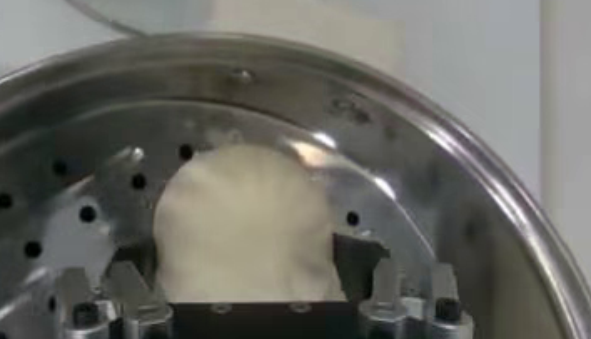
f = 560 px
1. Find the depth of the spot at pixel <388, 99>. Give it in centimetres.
Depth: 24.9 centimetres.
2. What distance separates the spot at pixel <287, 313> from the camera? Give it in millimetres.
The depth is 163 millimetres.
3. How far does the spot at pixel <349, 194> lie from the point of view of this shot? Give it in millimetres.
Roughly 273 millimetres.
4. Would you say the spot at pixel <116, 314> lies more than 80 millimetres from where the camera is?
yes
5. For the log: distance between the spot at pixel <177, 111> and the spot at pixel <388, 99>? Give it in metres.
It's about 0.092 metres.
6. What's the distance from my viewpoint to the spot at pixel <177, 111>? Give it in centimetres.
23.5 centimetres, roughly.
